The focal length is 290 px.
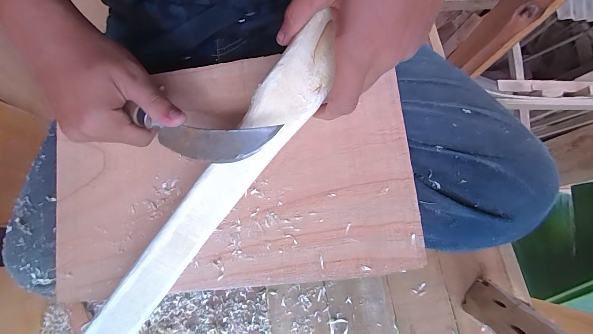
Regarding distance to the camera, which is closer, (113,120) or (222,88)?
(113,120)

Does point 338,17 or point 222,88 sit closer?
point 338,17

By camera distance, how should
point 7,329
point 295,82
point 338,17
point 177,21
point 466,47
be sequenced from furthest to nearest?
1. point 466,47
2. point 7,329
3. point 177,21
4. point 295,82
5. point 338,17

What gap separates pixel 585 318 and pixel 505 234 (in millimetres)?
233

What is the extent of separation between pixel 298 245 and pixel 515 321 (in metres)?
0.31

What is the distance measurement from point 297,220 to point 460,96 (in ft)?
0.62

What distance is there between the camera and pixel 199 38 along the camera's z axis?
12.37 inches

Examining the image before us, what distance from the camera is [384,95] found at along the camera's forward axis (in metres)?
0.26

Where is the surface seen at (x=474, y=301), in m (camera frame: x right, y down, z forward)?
(0.242, 0.184, 0.416)

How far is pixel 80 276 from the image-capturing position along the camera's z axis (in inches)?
9.99

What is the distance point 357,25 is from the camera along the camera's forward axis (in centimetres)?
17.9

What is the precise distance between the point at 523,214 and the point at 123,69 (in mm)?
331

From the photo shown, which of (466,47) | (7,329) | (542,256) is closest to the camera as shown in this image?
(7,329)

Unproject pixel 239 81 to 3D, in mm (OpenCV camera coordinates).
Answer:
(-54, -81, 274)

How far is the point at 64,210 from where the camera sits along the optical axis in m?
0.27

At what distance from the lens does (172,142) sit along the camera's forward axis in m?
0.22

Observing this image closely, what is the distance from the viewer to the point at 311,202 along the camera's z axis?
253mm

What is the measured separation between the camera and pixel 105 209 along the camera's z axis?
0.860ft

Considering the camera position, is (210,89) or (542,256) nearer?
(210,89)

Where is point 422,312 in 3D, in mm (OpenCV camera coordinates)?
(181, 209, 437)

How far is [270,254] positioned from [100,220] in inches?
6.31

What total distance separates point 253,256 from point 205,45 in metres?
0.24

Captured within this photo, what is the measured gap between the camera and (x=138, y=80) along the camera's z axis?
8.43 inches
